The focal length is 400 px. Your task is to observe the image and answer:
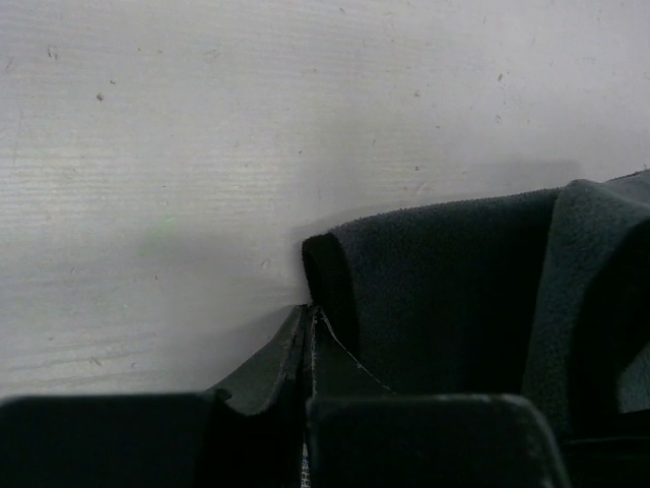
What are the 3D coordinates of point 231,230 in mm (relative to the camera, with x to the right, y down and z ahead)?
(-36, -6, 143)

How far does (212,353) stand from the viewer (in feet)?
0.468

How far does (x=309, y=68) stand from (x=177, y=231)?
3.09 inches

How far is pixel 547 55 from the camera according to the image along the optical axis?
185mm

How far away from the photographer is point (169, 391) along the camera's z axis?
0.454 feet

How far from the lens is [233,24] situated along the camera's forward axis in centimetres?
14.2

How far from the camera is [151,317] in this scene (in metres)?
0.136

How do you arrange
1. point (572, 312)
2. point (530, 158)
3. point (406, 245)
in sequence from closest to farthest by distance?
point (572, 312)
point (406, 245)
point (530, 158)

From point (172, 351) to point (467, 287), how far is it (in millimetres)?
114

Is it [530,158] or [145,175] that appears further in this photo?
[530,158]

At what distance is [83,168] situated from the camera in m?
0.128

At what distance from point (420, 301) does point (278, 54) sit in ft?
0.354

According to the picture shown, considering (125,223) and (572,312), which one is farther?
(125,223)

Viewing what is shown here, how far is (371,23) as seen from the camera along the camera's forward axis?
0.158 meters

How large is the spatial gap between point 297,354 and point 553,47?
18.9 centimetres

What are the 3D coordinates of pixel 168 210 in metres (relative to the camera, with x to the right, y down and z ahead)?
(-0.057, -0.013, 0.137)

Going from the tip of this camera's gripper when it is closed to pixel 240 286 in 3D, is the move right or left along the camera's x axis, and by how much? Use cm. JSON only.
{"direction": "left", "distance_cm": 2.5}

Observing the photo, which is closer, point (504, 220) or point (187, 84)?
point (187, 84)

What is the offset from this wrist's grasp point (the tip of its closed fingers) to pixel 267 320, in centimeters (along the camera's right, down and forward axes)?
(-1.6, 0.3, 0.0)

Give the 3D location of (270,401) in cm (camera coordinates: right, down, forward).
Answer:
(-1.1, 2.7, 6.9)

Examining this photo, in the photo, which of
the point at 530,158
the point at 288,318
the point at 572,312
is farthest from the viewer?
the point at 530,158

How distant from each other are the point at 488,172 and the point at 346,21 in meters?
0.087

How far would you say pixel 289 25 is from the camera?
0.485ft

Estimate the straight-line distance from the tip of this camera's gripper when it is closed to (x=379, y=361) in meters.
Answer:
0.032

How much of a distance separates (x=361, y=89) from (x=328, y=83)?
0.53 inches

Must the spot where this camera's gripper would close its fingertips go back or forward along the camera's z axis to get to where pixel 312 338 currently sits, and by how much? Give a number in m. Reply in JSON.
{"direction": "back", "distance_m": 0.038}

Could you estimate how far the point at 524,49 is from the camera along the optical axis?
0.595 feet
